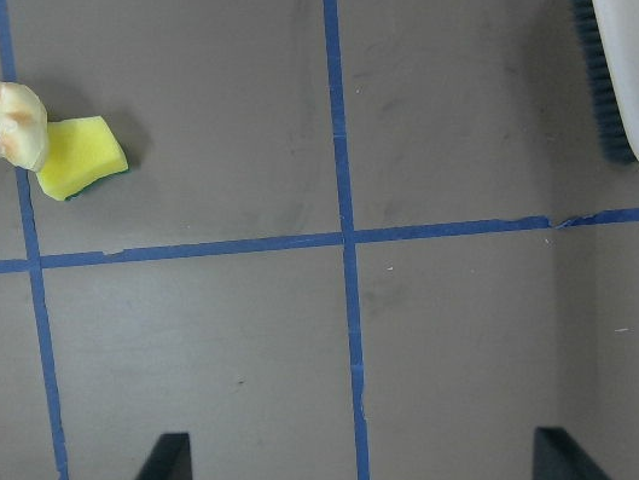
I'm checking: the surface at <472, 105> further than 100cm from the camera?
no
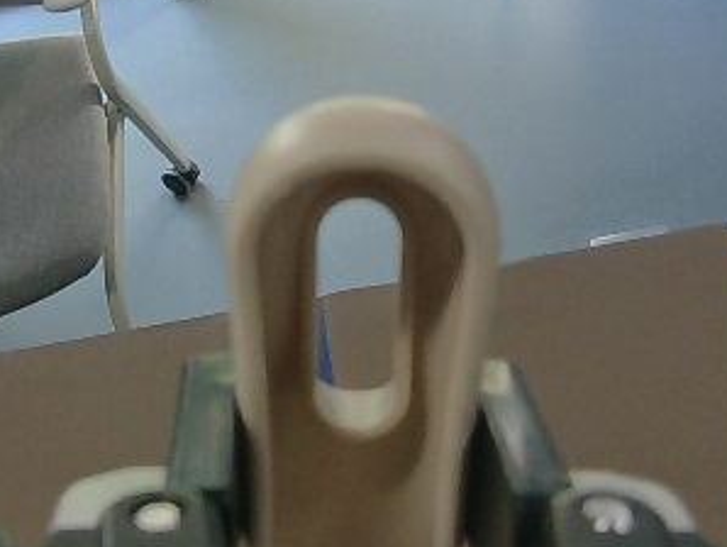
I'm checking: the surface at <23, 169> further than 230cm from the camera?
no
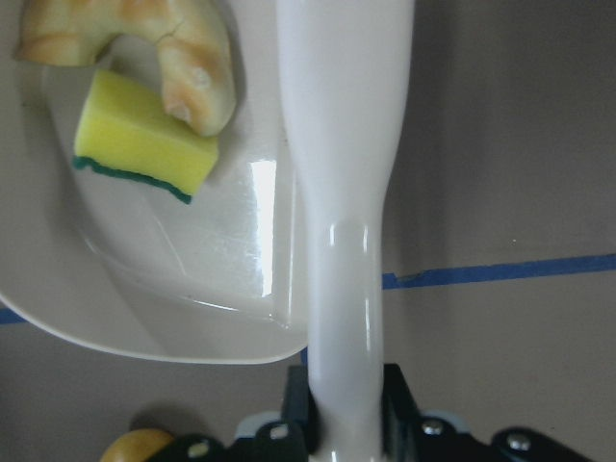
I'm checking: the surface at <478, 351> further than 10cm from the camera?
yes
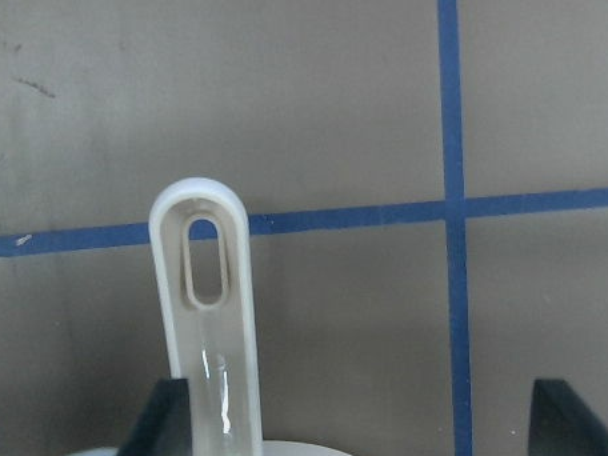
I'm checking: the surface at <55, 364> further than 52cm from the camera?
no
